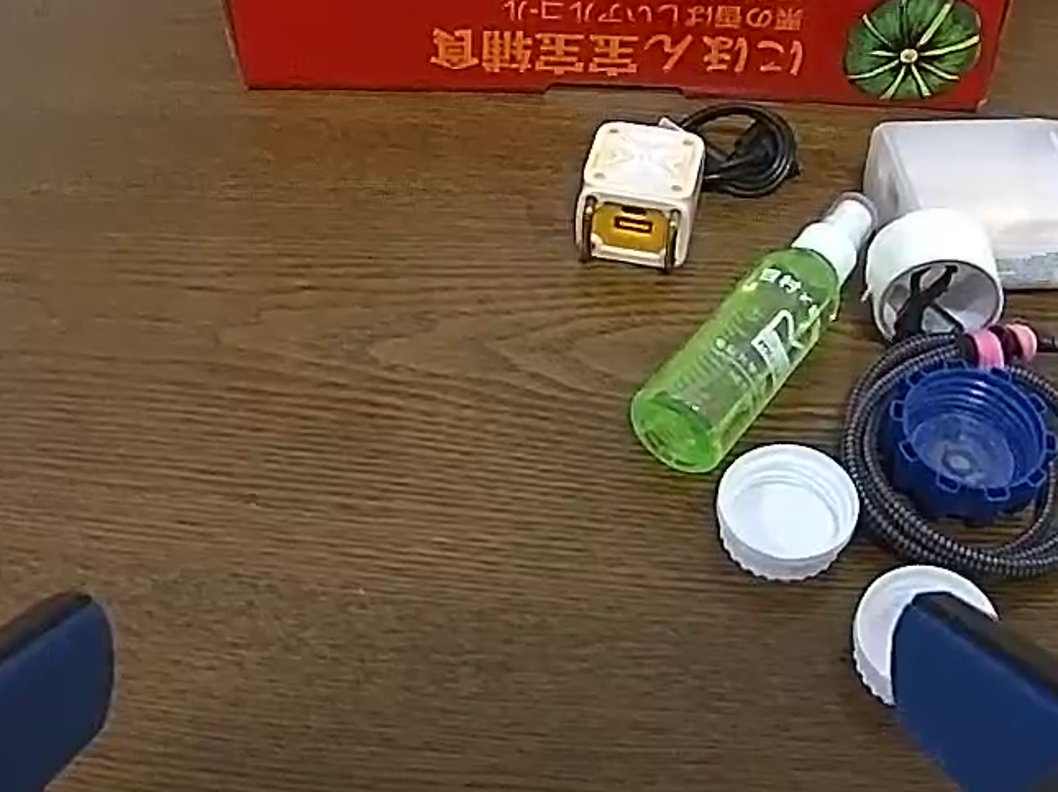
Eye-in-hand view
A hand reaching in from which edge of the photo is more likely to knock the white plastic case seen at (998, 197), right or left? right
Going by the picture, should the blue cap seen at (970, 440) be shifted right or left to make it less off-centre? left
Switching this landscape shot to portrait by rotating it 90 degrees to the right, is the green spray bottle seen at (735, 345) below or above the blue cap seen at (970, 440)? above
